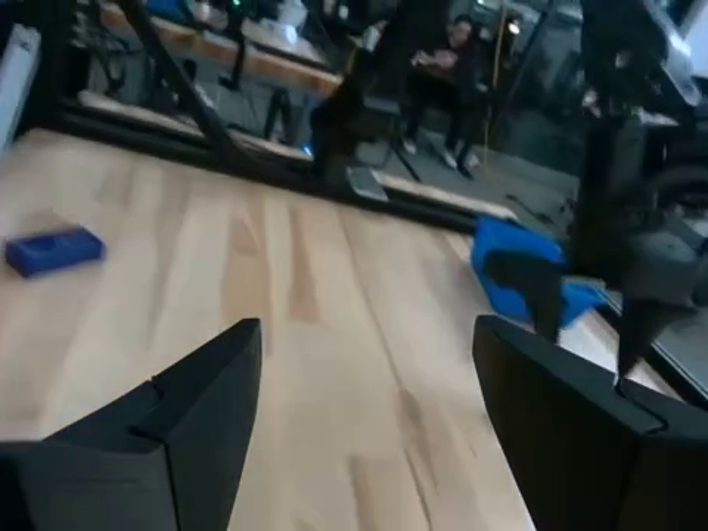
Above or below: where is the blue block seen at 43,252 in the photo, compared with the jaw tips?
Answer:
above
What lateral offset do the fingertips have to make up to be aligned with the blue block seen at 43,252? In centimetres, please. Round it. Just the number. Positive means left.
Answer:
22
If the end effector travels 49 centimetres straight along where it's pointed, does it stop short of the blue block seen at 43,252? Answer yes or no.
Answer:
no
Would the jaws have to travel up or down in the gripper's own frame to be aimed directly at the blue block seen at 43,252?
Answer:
down
